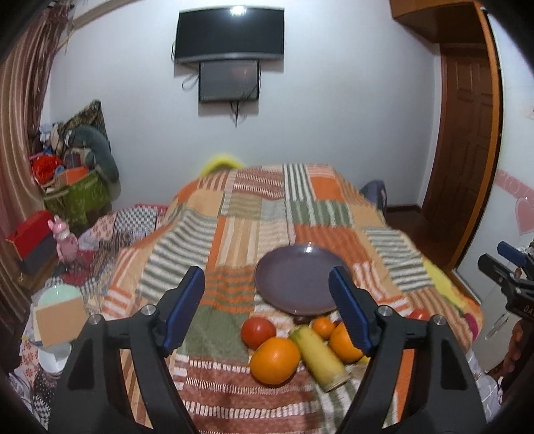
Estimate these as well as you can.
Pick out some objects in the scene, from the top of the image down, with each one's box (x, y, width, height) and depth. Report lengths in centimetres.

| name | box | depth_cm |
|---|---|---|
| gray round plate | [254, 243, 93, 73] | 38.7 |
| red tomato | [407, 308, 23, 13] | 25.0 |
| orange fruit | [311, 316, 25, 24] | 26.6 |
| red tomato | [241, 316, 35, 34] | 24.9 |
| orange fruit | [328, 323, 35, 40] | 22.5 |
| yellow corn cob | [289, 326, 60, 66] | 18.6 |
| orange fruit | [249, 337, 51, 49] | 19.4 |

